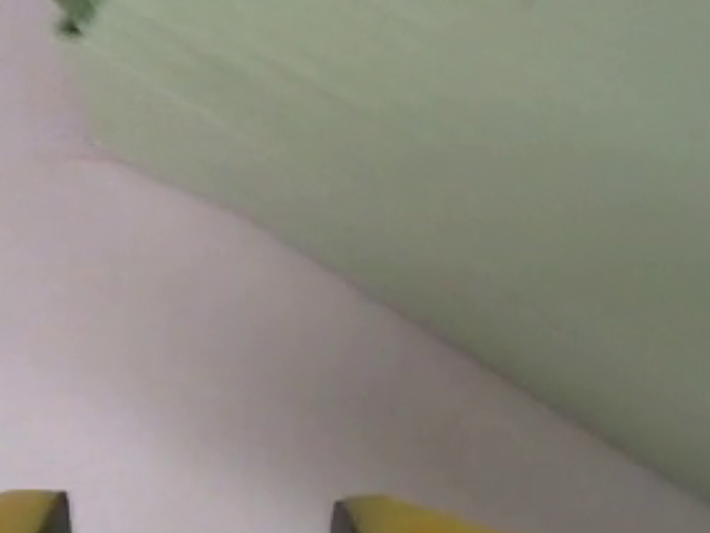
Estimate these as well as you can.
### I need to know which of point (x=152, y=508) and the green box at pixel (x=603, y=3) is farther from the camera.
point (x=152, y=508)

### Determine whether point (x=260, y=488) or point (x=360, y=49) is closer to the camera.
point (x=360, y=49)

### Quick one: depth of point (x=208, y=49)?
137 millimeters

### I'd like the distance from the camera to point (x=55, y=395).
170 millimeters

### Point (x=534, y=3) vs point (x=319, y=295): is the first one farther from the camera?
no

